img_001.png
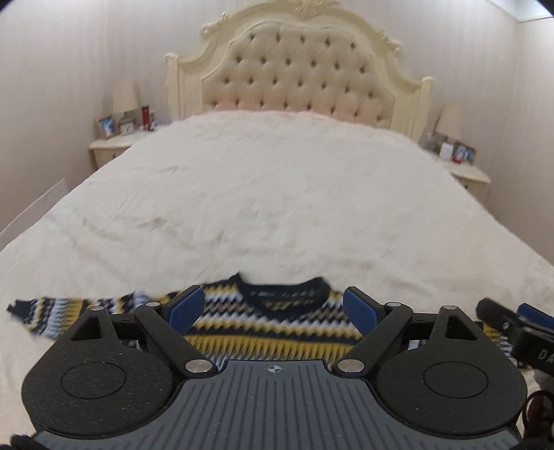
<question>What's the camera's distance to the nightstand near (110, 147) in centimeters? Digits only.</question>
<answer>123.3</answer>
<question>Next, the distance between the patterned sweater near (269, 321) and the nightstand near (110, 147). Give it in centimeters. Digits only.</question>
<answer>144.2</answer>
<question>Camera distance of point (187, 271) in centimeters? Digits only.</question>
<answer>50.8</answer>
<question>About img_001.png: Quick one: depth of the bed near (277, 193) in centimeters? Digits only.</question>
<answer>77.9</answer>
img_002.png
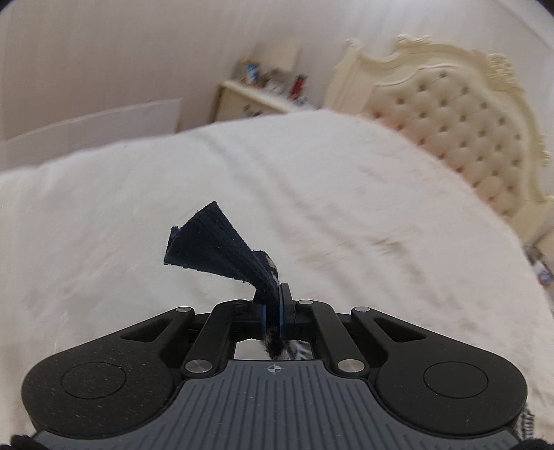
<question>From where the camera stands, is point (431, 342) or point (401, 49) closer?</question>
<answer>point (431, 342)</answer>
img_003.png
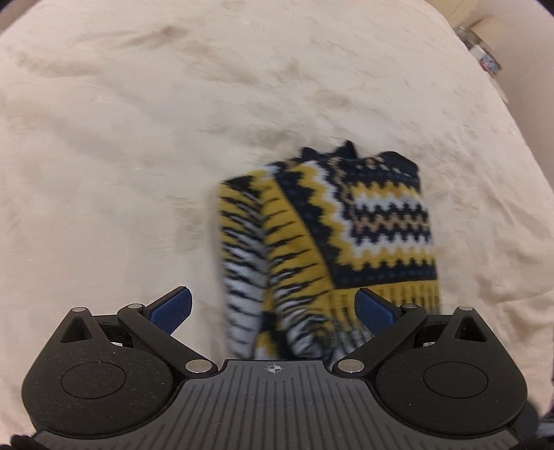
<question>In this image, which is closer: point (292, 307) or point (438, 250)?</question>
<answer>point (292, 307)</answer>
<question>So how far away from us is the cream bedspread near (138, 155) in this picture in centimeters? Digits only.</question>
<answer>20.0</answer>
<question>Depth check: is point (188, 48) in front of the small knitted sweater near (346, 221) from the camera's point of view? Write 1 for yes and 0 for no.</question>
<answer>0</answer>
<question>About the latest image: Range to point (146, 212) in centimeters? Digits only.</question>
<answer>19.2</answer>
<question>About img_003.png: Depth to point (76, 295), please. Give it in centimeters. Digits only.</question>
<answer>15.7</answer>
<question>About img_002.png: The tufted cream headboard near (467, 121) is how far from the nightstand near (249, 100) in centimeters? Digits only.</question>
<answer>120.4</answer>
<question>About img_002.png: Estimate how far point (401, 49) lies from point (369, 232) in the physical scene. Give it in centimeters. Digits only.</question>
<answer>127.1</answer>
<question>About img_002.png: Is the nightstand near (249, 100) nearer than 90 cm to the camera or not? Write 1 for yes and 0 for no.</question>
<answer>0</answer>
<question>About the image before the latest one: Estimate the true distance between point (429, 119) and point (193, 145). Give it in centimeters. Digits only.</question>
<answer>127.9</answer>
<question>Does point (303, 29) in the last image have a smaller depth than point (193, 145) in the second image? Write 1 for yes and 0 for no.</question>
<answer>1</answer>
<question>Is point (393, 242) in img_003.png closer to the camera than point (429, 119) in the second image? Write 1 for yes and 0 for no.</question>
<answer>1</answer>
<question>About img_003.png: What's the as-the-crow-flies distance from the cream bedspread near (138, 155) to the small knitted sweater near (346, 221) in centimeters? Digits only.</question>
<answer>19.3</answer>
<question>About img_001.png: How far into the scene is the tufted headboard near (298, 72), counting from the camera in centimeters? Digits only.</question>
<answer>120.0</answer>
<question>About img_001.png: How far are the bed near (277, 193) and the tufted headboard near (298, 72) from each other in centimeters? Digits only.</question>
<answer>87.3</answer>
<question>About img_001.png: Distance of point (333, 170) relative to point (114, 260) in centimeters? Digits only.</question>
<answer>77.0</answer>
